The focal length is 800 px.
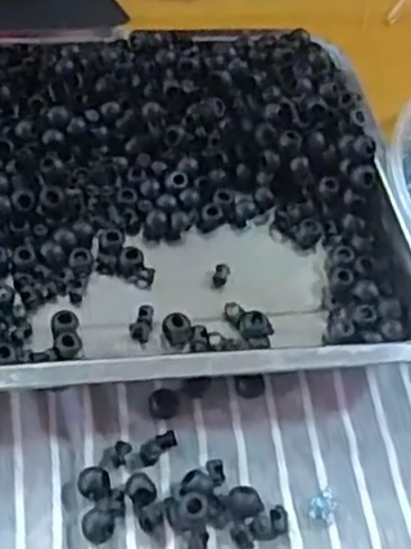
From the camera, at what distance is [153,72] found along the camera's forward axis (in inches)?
19.82

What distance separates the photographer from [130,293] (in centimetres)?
46.7

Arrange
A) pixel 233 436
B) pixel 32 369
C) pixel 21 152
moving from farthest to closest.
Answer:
pixel 21 152 → pixel 233 436 → pixel 32 369

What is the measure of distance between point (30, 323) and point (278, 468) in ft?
0.496

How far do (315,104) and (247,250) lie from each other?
0.102 m

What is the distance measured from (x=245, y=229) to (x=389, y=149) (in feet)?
0.331

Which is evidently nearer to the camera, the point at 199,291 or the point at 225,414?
the point at 225,414

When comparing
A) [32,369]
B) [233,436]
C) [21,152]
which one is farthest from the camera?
[21,152]

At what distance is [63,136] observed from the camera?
489 mm

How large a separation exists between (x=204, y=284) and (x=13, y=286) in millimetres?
114

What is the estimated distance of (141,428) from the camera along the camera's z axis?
0.425 m

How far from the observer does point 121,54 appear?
50.1cm

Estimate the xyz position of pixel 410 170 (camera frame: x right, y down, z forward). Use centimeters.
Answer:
(13.0, -6.7, 52.8)

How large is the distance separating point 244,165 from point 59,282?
0.463ft

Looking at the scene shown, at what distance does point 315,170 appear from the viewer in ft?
1.663

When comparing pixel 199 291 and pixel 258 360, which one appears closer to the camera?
pixel 258 360

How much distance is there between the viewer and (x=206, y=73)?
507 millimetres

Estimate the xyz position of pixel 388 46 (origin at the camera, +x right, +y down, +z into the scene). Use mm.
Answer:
(163, -204, 726)

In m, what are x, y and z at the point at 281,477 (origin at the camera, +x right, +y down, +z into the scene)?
(0.037, 0.102, 0.425)

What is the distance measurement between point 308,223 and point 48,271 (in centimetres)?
16.2

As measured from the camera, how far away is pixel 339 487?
0.428 m

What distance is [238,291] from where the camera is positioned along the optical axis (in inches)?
19.02
